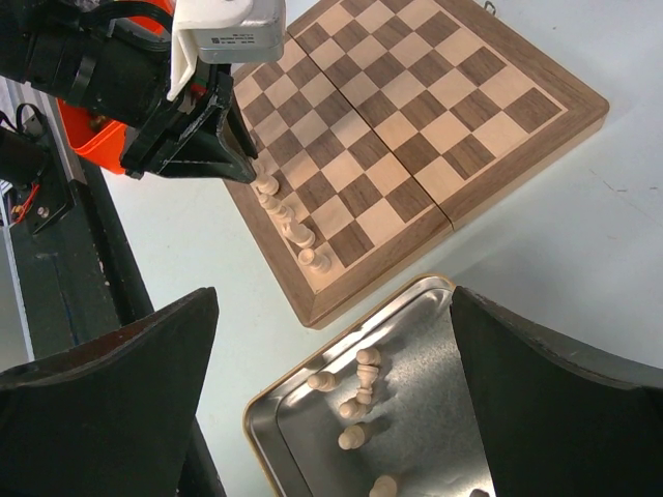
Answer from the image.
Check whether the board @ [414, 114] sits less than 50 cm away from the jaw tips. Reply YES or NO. YES.
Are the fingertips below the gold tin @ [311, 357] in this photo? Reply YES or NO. NO.
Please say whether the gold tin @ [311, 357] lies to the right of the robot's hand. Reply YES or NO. NO.
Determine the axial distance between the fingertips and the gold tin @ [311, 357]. Still 1.6 in.
